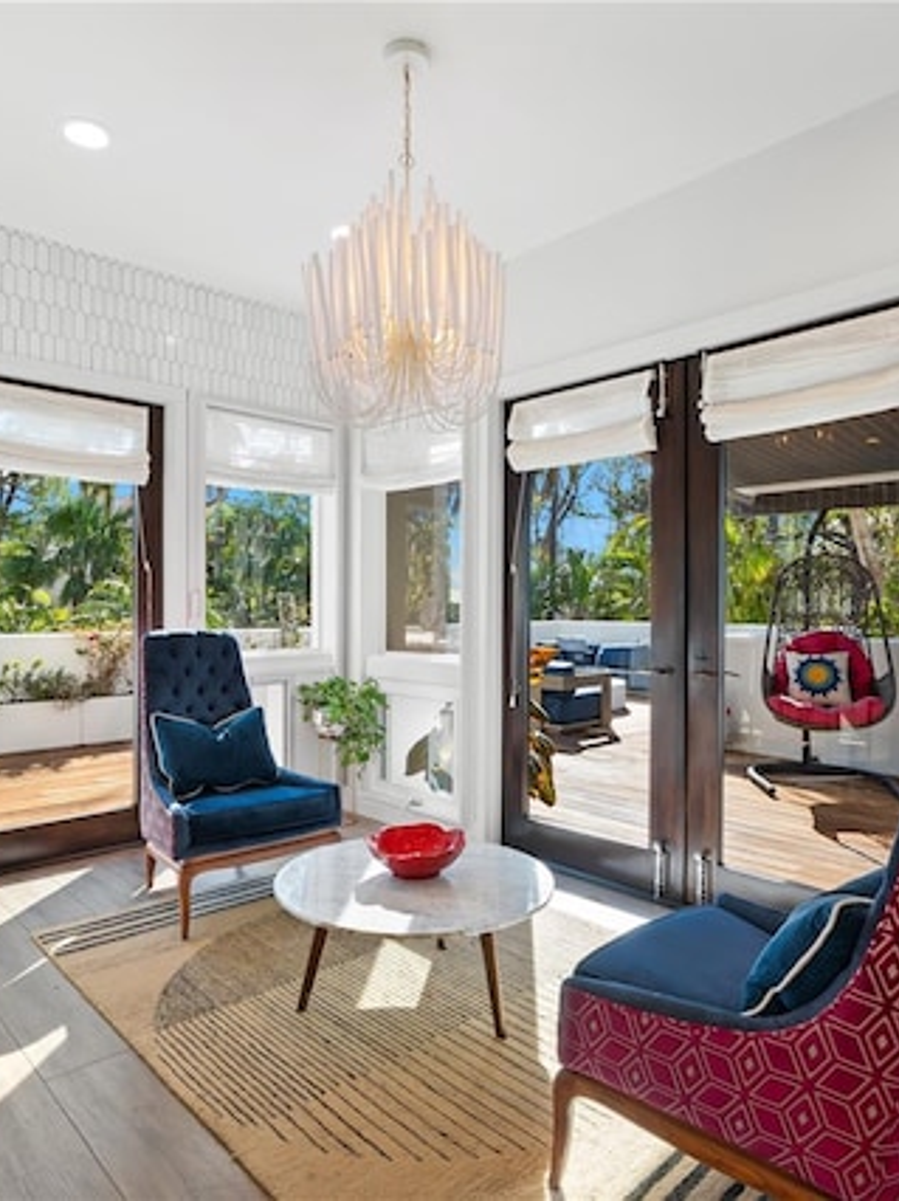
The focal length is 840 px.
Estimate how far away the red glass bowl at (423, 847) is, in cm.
258.2
